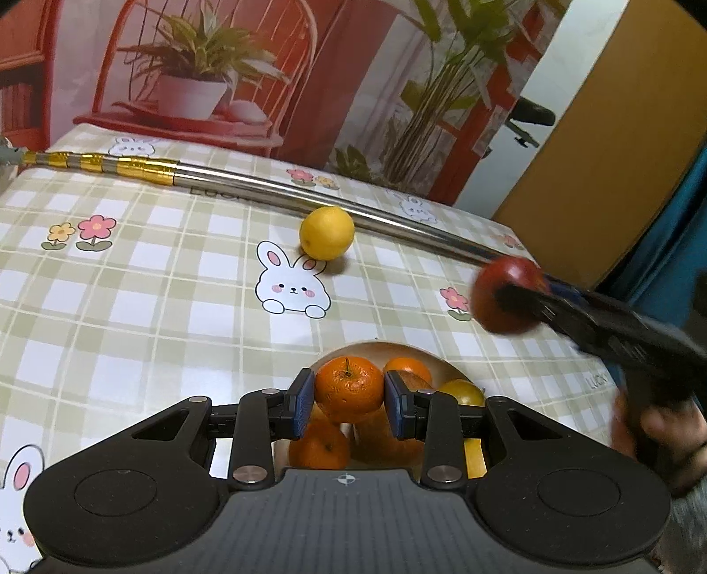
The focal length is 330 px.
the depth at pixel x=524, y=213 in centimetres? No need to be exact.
69
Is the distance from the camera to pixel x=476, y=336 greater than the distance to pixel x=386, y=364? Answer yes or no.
yes
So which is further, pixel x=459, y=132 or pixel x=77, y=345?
pixel x=459, y=132
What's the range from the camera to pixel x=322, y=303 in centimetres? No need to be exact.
31
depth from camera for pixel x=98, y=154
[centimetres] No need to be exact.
29
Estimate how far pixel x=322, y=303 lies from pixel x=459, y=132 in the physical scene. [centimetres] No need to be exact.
65
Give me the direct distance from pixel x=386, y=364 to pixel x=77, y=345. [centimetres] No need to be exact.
24
